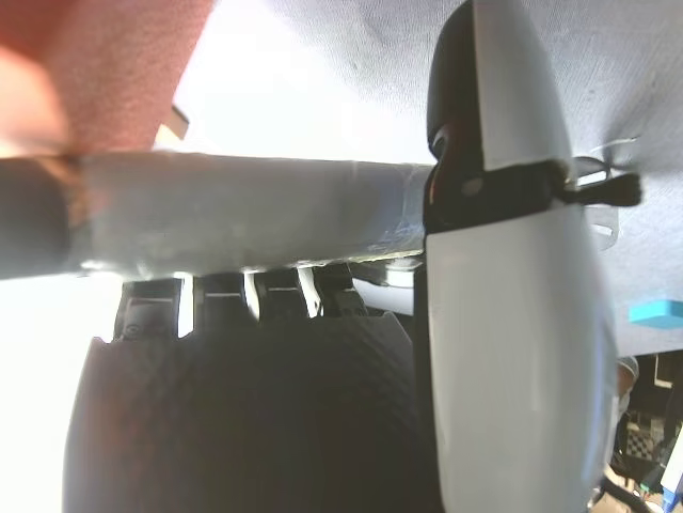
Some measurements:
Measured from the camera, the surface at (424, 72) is 15.4 cm away.
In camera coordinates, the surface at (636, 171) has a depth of 17.2 cm.
